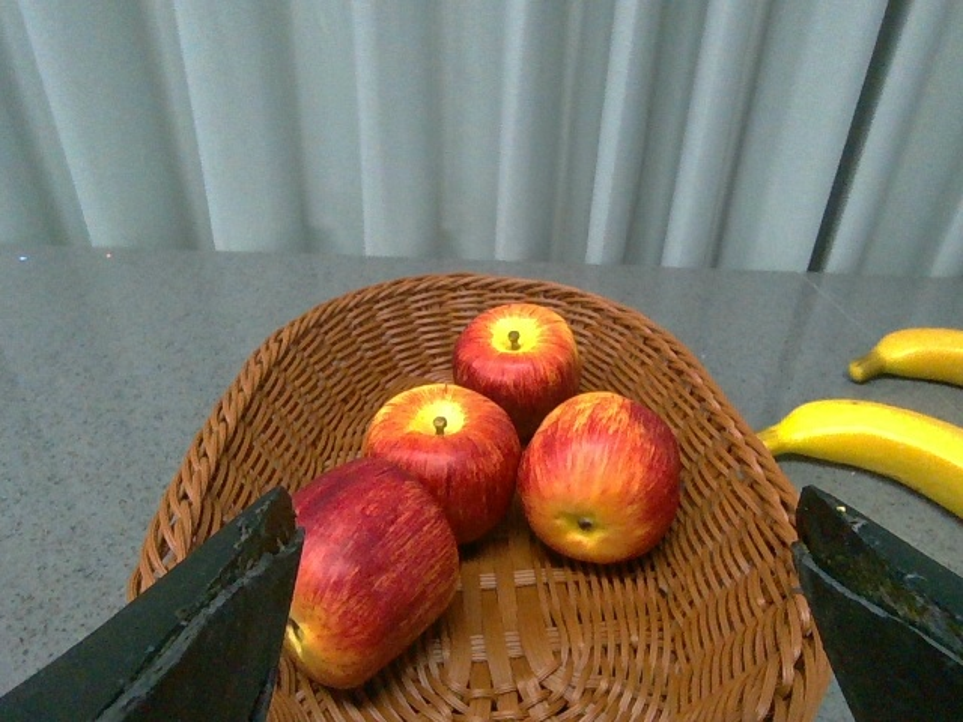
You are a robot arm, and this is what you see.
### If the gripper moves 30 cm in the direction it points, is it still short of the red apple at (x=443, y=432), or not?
no

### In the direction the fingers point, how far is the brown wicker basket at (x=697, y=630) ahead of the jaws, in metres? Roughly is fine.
approximately 0.07 m

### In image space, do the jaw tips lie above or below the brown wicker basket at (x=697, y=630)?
above

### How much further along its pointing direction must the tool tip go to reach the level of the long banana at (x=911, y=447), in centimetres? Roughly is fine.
approximately 18 cm

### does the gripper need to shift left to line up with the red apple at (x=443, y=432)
yes

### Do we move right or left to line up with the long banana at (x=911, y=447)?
right

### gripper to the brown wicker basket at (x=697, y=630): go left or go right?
right

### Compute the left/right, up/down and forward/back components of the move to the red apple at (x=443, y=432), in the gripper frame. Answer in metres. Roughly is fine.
0.02 m to the left, then 0.08 m down, then 0.13 m forward

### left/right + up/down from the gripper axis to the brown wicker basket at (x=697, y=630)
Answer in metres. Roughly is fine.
0.07 m to the right, then 0.13 m down

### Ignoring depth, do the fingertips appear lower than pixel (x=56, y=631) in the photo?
no

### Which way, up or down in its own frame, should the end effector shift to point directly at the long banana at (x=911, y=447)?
down

